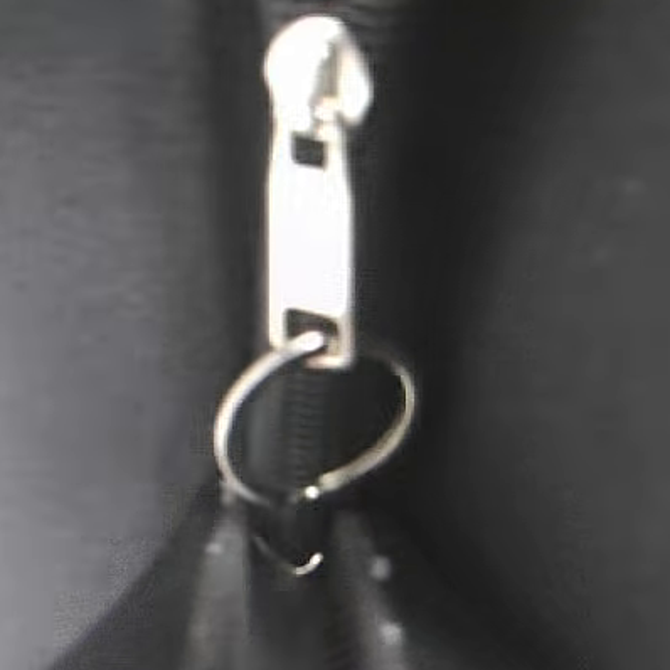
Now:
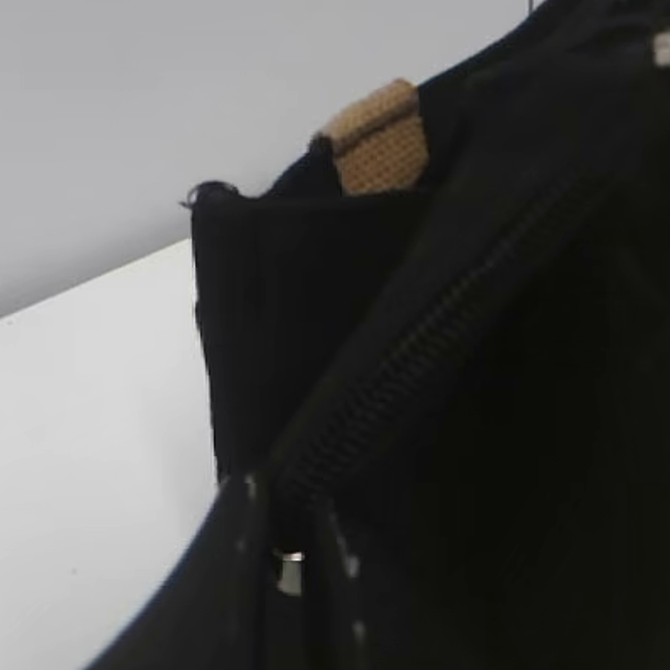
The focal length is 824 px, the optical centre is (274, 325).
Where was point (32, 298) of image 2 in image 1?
out of view
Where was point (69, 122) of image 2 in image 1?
out of view
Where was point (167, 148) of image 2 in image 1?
out of view
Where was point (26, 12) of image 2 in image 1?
out of view
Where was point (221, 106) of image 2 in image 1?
out of view
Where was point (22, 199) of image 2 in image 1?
out of view
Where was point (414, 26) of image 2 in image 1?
out of view
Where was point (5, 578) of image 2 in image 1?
out of view
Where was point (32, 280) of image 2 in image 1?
out of view
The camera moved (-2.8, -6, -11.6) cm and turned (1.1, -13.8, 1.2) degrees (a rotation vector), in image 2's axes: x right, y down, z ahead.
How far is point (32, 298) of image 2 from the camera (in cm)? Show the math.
Same point in image 1: out of view, so can't triangulate
Depth by eye ≈ 59.3 cm
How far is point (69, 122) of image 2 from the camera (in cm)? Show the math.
Same point in image 1: out of view, so can't triangulate
Depth by eye ≈ 53.0 cm
